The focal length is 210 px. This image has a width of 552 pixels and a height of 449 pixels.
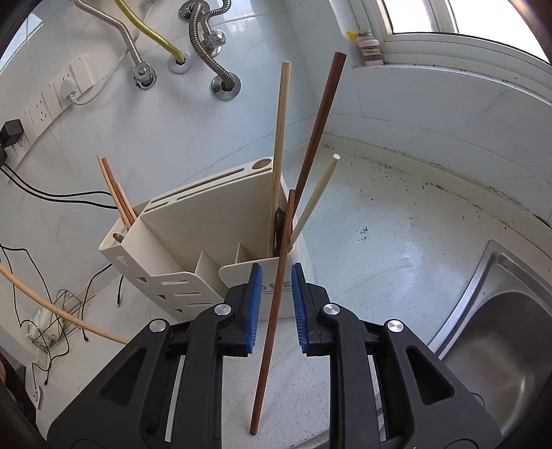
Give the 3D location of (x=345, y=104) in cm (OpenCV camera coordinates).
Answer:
(16.2, -27.0, 42.5)

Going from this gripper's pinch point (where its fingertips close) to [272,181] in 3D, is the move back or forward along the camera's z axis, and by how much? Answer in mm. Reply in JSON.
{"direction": "forward", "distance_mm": 31}

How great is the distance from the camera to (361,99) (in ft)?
1.243

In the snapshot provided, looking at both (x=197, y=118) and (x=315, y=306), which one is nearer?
(x=315, y=306)

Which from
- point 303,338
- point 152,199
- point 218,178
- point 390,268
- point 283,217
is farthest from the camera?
point 390,268

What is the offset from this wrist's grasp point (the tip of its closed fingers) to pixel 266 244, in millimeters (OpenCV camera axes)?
(-10, -12, 81)

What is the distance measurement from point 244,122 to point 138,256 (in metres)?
0.374

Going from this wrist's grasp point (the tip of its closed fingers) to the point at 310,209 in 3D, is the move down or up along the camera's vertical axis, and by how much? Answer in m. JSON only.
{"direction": "up", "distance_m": 0.043}

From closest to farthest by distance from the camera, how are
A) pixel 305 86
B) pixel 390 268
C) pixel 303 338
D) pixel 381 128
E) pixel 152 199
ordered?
pixel 303 338
pixel 152 199
pixel 390 268
pixel 381 128
pixel 305 86

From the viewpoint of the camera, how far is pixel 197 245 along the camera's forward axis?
0.219 meters

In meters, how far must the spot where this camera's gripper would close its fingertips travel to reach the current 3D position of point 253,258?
0.098

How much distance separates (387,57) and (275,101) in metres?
0.286

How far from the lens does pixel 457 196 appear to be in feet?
0.903

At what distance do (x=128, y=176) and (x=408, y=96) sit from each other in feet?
1.871

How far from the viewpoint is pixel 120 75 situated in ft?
0.849

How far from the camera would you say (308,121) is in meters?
0.520

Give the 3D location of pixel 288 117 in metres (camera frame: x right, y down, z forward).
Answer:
(0.032, -0.256, 0.488)

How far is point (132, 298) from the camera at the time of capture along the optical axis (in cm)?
35.3

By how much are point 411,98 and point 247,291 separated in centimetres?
39.9

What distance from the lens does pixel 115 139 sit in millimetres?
317

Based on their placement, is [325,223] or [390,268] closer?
[390,268]

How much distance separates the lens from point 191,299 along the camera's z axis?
8.39 inches

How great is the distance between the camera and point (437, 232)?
247 mm

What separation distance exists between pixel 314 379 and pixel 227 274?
144 mm

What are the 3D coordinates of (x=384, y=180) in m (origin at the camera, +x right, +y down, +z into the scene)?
(0.215, -0.077, 0.379)

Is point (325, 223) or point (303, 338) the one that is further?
point (325, 223)

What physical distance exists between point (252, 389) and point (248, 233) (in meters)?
0.176
